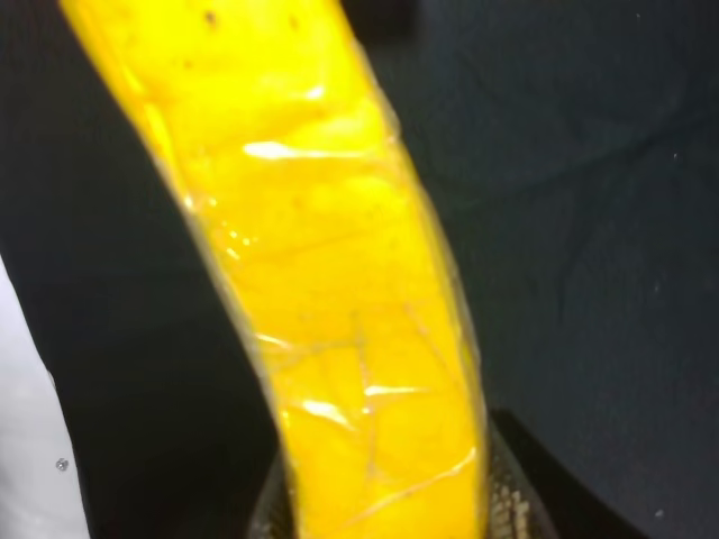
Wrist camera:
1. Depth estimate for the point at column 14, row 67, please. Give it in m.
The point at column 14, row 67 sits about 0.336 m away.
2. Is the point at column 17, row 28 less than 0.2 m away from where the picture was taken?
Nope
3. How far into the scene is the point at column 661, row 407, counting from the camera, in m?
Roughly 0.333 m from the viewpoint.
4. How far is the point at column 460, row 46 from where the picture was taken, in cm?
Somewhere near 32.6 cm.
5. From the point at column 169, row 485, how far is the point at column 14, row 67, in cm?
roughly 21.9 cm
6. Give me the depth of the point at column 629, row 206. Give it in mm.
Estimated at 328 mm.
